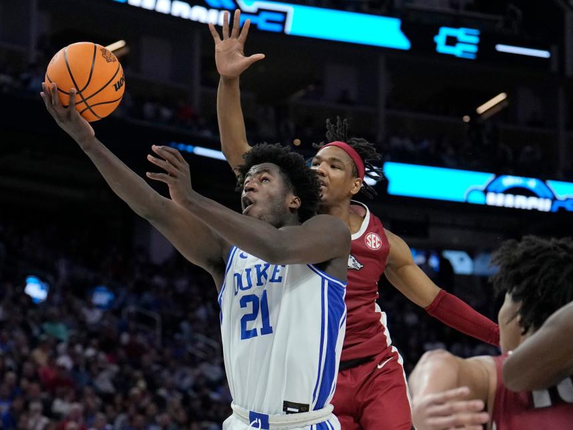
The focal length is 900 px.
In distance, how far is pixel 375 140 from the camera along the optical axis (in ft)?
73.0

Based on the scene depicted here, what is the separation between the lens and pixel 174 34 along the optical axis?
23.1m

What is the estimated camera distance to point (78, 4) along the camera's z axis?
70.0 feet

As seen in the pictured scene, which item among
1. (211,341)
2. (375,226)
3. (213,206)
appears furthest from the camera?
(211,341)

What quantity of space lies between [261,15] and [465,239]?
28.5ft

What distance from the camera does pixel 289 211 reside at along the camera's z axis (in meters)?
4.23

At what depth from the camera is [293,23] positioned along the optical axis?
73.0 ft

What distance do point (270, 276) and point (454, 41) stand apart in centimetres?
2147

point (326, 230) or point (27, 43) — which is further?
point (27, 43)

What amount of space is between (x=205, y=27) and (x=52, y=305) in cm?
1008

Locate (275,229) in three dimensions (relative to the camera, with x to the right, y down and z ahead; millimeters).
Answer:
(-45, 61, 3752)

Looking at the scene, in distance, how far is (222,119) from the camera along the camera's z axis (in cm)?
526

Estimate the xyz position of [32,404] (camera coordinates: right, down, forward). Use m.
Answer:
(-3.18, 2.37, 11.21)

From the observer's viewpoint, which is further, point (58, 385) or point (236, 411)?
point (58, 385)

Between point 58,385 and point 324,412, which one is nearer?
point 324,412

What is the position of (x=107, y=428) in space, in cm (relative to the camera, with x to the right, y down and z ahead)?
(-236, 282, 1183)

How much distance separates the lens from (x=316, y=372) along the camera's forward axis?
13.1ft

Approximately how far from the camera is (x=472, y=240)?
2536cm

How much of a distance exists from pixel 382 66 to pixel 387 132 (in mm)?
1953

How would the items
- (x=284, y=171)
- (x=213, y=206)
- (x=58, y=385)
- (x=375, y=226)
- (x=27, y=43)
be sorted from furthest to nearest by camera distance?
1. (x=27, y=43)
2. (x=58, y=385)
3. (x=375, y=226)
4. (x=284, y=171)
5. (x=213, y=206)

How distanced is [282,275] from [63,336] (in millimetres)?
10548

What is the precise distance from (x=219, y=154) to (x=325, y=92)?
675 centimetres

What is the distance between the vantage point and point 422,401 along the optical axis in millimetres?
2351
